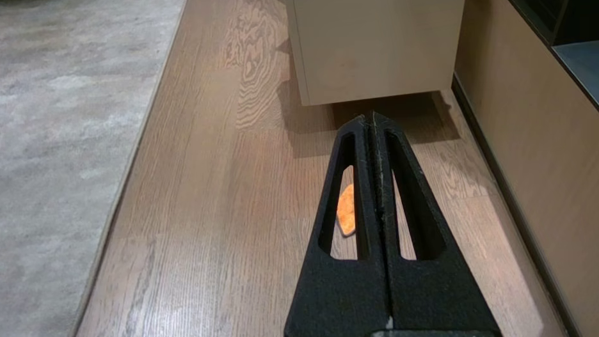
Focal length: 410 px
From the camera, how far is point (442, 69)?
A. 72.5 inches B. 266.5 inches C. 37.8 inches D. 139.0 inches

C

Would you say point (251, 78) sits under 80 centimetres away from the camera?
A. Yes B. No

B

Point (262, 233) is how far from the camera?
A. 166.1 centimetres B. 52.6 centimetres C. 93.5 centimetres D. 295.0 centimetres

C

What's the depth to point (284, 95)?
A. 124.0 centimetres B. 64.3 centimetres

A

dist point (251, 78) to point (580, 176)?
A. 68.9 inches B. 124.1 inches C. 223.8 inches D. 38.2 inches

D

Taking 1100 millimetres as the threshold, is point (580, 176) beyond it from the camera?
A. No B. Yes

A

